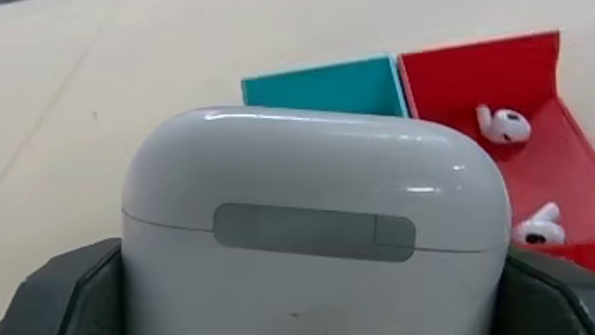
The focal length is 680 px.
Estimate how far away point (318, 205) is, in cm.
8.5
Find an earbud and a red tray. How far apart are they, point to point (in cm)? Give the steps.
Earbud: at (503, 127), depth ≈ 30.4 cm
Red tray: at (510, 72), depth ≈ 31.8 cm
Difference in the image plane ≈ 2.9 cm
Depth difference = 31.8 - 30.4 = 1.4 cm
Distance = sqrt(difference in the image plane^2 + depth difference^2) = sqrt(2.9^2 + 1.4^2) = 3.2 cm
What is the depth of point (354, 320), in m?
0.089
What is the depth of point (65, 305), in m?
0.078
